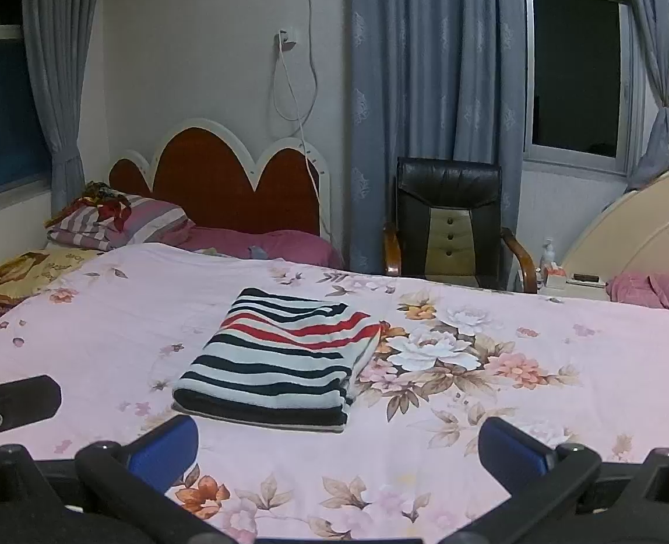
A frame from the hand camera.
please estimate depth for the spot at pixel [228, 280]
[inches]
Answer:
33.3
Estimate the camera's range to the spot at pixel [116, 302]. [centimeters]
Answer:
71.8
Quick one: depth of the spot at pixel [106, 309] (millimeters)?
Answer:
693
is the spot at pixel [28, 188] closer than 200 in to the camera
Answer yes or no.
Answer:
yes
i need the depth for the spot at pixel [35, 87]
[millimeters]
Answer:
1748
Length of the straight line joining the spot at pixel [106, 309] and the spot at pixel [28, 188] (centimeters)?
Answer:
180.0
